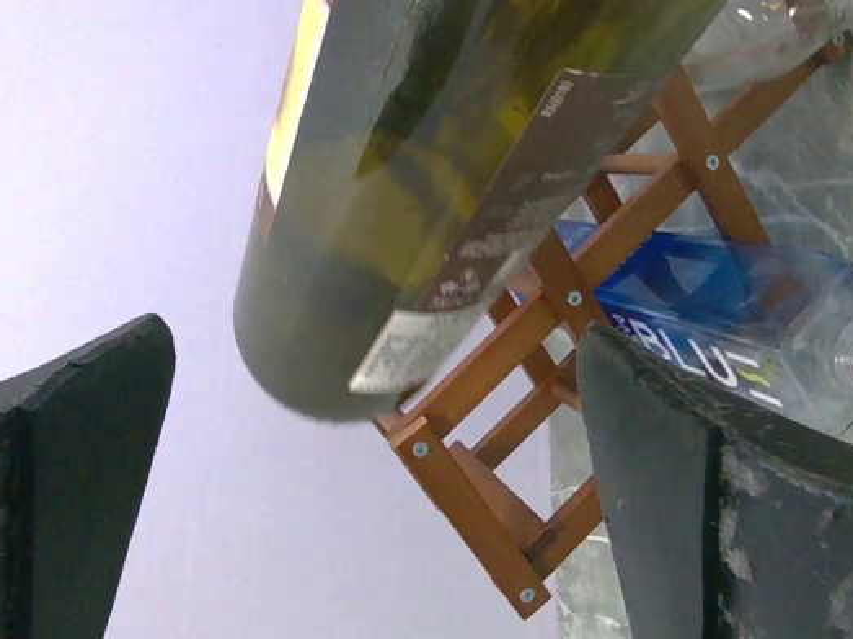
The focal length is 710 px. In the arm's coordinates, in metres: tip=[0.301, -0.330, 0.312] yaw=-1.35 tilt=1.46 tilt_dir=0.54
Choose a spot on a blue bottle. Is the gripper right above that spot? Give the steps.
Blue bottle: pixel (757, 313)
Going straight down, the gripper lands: right of the image
Error right in the image ~ -0.089 m
Error up in the image ~ 0.047 m
Image right, in the arm's axes = (cos(yaw), sin(yaw)) = (cos(-1.35), sin(-1.35)) = (0.219, -0.976)
Image up, in the arm's axes = (-sin(yaw), cos(yaw)) = (0.976, 0.219)
Move = error right * image right + error up * image up = -0.089 * (0.219, -0.976) + 0.047 * (0.976, 0.219) = (0.026, 0.097) m
New position = tip + move = (0.301, -0.330) + (0.026, 0.097) = (0.327, -0.233) m
Length of the move = sqrt(0.026**2 + 0.097**2) = 0.100 m
Lined up (within 0.02 m)? 0.100 >= 0.02, so no
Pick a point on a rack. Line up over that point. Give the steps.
Rack: pixel (522, 545)
Going straight down, the gripper lands: right of the image
Error right in the image ~ -0.206 m
Error up in the image ~ -0.052 m
Image right, in the arm's axes = (cos(yaw), sin(yaw)) = (cos(-1.35), sin(-1.35)) = (0.219, -0.976)
Image up, in the arm's axes = (-sin(yaw), cos(yaw)) = (0.976, 0.219)
Move = error right * image right + error up * image up = -0.206 * (0.219, -0.976) + (-0.052) * (0.976, 0.219) = (-0.096, 0.190) m
New position = tip + move = (0.301, -0.330) + (-0.096, 0.190) = (0.205, -0.140) m
Length of the move = sqrt((-0.096)**2 + 0.190**2) = 0.213 m
Lined up already (within 0.02 m)? 0.213 >= 0.02, so no
